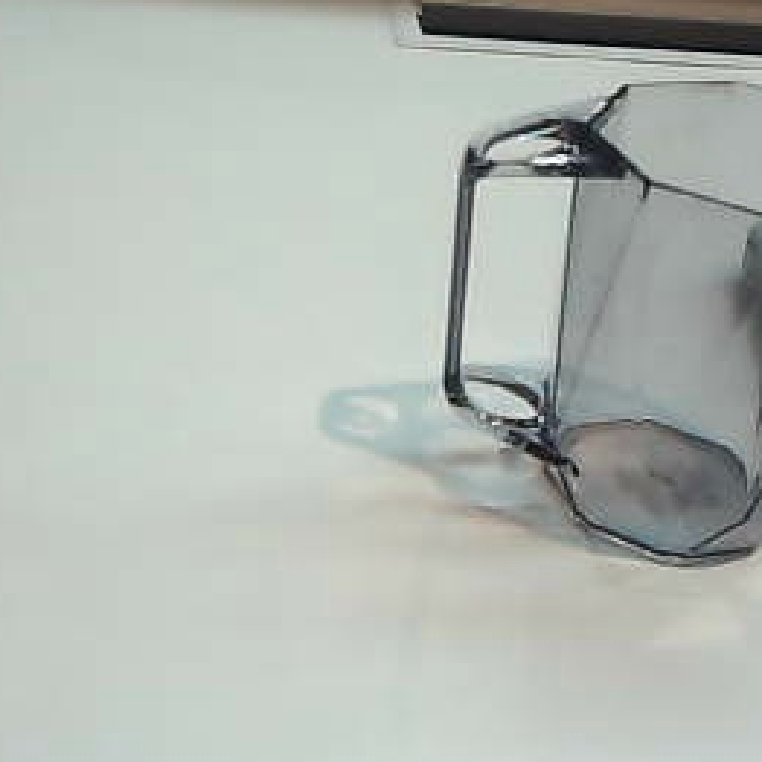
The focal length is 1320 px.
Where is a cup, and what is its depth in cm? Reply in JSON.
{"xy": [743, 219], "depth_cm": 27.6}
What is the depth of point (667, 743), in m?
0.286
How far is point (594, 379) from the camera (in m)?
0.320
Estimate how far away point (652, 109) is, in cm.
33.2
